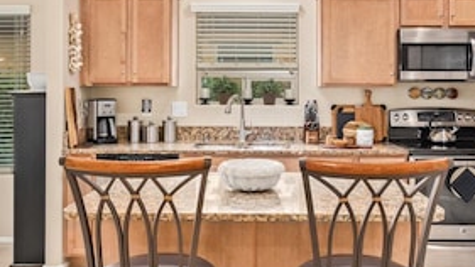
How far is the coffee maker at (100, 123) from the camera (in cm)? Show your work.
Opposite edges: (101, 98), (102, 143)
True span ~ 39.6 cm
Apparent span = sqrt((102 - 101)**2 + (143 - 98)**2) = 45 px
Focal length ~ 550 px
Depth = focal length * true span / apparent span = 550 * 39.6 / 45 = 484.0 cm
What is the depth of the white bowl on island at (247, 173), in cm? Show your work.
Opposite edges: (218, 171), (284, 171)
True span ~ 28.8 cm
Apparent span = 284 - 218 = 66 px
Depth = focal length * true span / apparent span = 550 * 28.8 / 66 = 240.0 cm
